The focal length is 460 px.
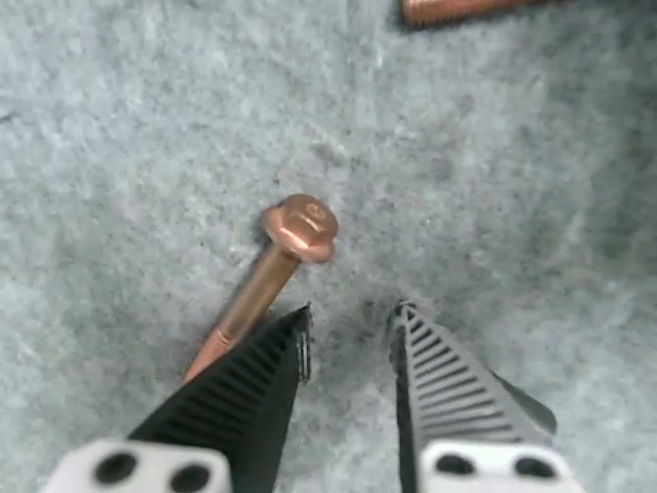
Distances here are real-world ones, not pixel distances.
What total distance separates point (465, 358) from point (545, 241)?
40 mm

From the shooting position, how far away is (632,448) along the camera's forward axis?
5.82 inches

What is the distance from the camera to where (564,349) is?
13.4cm

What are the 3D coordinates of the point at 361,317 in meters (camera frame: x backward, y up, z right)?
(-0.135, -0.020, 0.010)

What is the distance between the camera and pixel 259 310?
13.1cm

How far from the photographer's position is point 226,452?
0.261ft

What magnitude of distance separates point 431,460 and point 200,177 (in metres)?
0.086

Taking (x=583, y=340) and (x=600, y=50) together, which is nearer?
(x=600, y=50)

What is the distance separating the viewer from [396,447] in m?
0.156

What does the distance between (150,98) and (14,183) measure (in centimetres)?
4.8

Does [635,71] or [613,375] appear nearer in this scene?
[635,71]

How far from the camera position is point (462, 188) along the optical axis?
116 mm

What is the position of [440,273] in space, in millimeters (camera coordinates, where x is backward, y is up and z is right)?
(-126, -7, 31)

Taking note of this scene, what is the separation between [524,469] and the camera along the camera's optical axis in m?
0.074

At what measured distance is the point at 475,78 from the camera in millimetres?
105

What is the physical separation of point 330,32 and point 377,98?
0.018m

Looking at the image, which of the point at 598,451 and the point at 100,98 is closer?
the point at 100,98

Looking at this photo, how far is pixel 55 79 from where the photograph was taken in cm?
11.3

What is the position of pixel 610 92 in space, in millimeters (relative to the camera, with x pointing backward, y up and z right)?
(-103, 34, 63)

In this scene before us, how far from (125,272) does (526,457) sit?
11.2 cm

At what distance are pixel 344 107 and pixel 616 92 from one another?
0.061 metres
